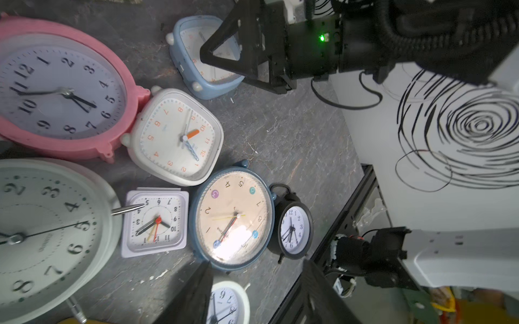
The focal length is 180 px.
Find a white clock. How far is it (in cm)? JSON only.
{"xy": [173, 142], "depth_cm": 20.2}
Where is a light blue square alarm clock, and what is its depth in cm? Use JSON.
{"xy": [209, 81], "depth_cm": 24.7}
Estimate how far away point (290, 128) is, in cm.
37.3
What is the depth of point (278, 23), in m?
0.184
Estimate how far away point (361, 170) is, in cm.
54.0
